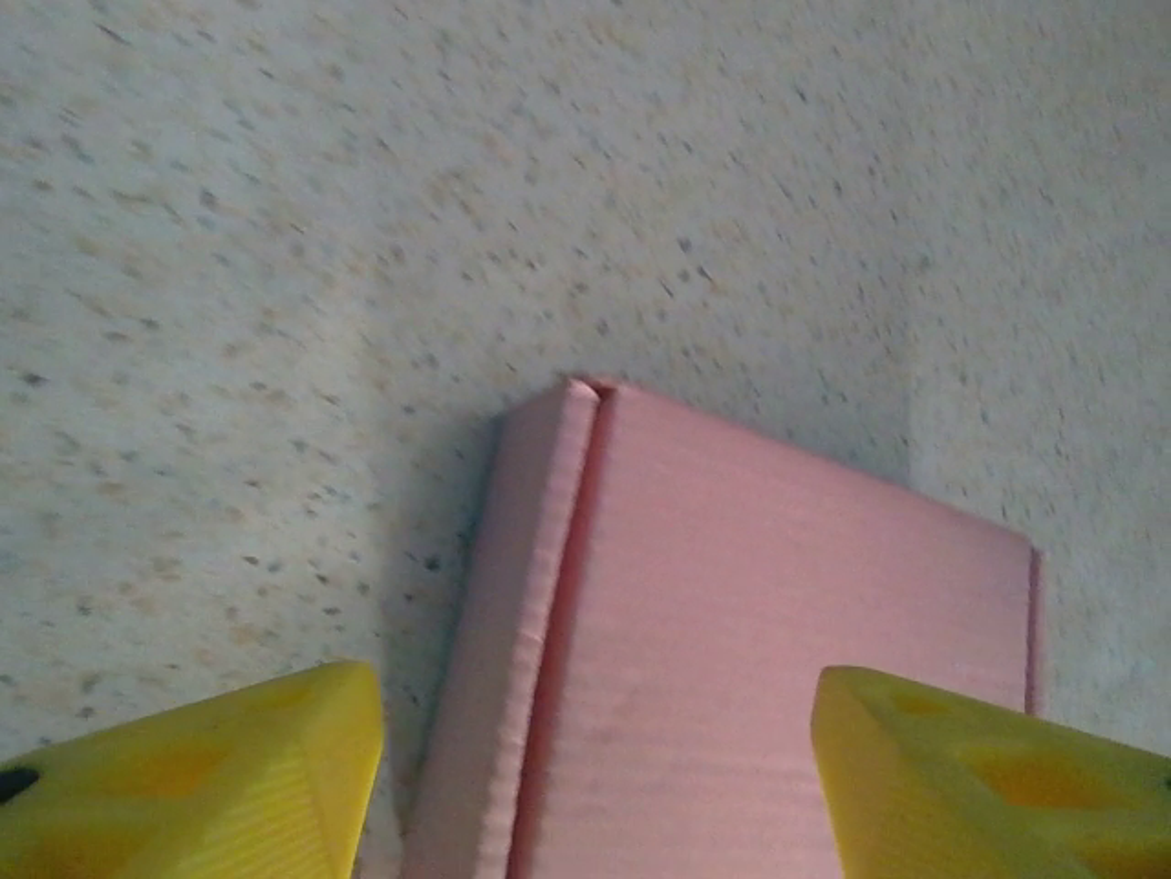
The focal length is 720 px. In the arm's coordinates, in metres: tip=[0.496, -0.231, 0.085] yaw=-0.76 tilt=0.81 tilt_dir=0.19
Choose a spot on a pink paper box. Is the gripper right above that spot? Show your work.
Pink paper box: pixel (677, 566)
Spot straight below the gripper: (485, 663)
Error right in the picture ≈ 0.035 m
Error up in the picture ≈ 0.017 m
Picture right, in the arm's axes = (cos(yaw), sin(yaw)) = (cos(-0.76), sin(-0.76)) = (0.725, -0.689)
Picture up, in the arm's axes = (-sin(yaw), cos(yaw)) = (0.689, 0.725)
Move = error right · picture right + error up · picture up = 0.035 · (0.725, -0.689) + 0.017 · (0.689, 0.725) = (0.037, -0.012) m
Target = tip + move = (0.496, -0.231) + (0.037, -0.012) = (0.533, -0.243) m
Distance to move = √(0.037² + (-0.012)²) = 0.039 m
Lined up (within 0.02 m)? 0.039 ≥ 0.02, so no
